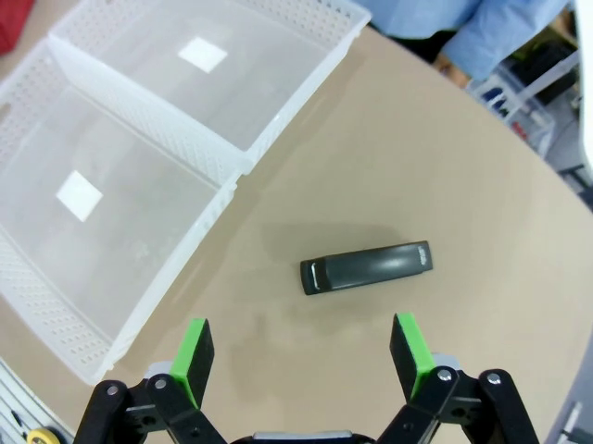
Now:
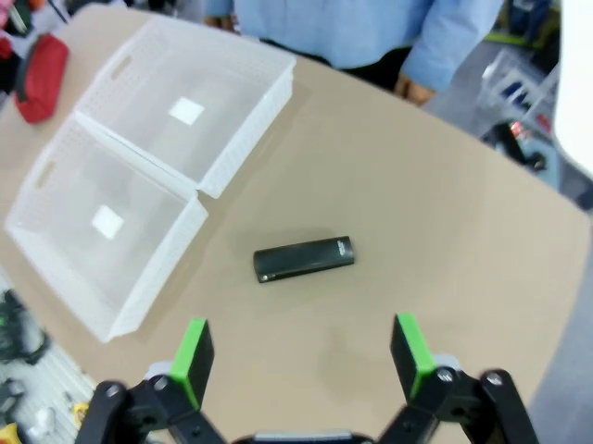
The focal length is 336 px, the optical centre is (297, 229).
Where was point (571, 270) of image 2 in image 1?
out of view
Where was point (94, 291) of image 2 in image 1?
[57, 295]
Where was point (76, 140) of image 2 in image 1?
[45, 77]
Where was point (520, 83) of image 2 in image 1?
[500, 89]
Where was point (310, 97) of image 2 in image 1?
[365, 64]
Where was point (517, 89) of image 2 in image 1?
[497, 95]
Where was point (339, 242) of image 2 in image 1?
[420, 249]
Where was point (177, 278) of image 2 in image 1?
[186, 283]
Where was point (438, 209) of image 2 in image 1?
[499, 214]
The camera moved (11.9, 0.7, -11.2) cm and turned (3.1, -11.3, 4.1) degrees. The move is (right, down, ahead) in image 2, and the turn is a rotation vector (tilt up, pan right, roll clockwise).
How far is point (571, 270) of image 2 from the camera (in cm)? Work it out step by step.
In image 1: out of view, so can't triangulate
Estimated depth ≈ 36.8 cm
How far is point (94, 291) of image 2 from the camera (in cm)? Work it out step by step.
In image 1: (57, 295)
Lens distortion: too large to triangulate
Estimated depth ≈ 42.7 cm
